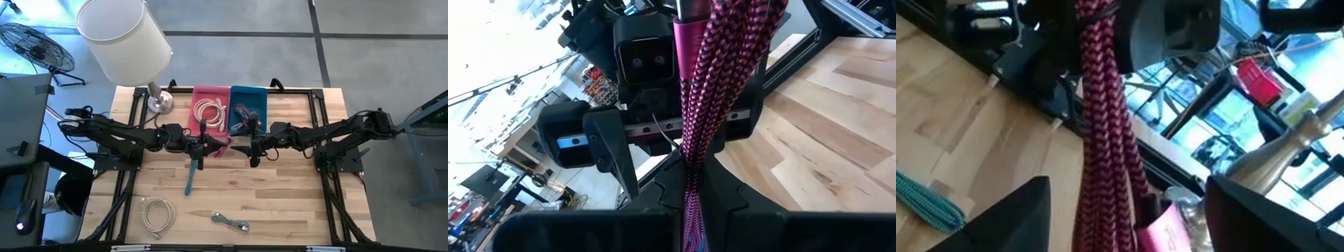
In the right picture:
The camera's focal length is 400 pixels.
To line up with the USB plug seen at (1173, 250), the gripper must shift right.
